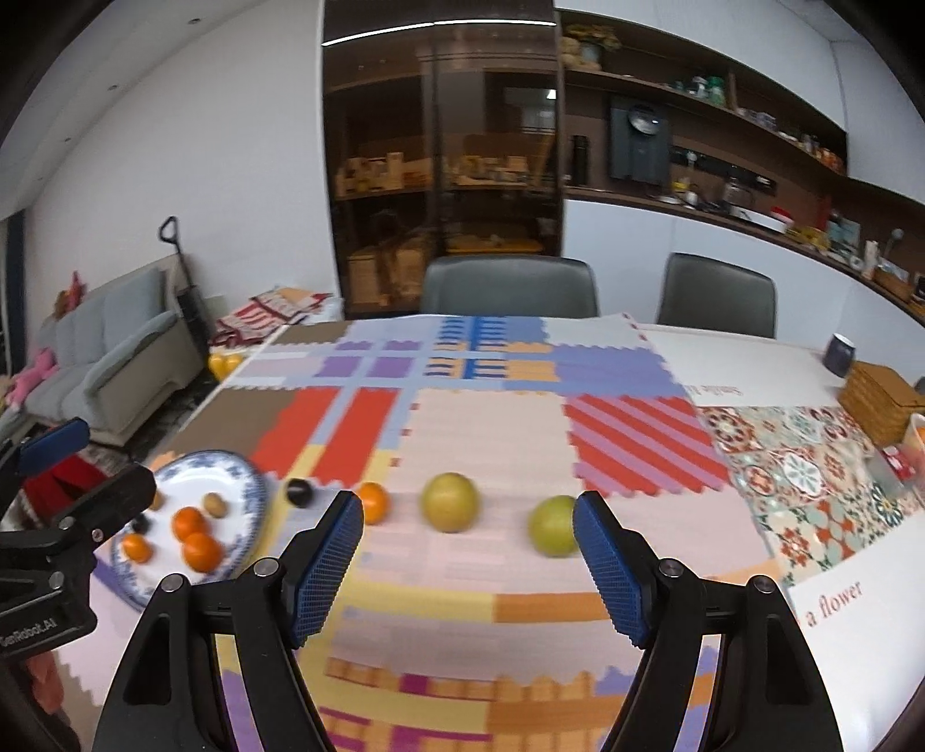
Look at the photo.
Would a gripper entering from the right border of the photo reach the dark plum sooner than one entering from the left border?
no
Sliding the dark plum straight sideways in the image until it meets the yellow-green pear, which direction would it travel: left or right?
right
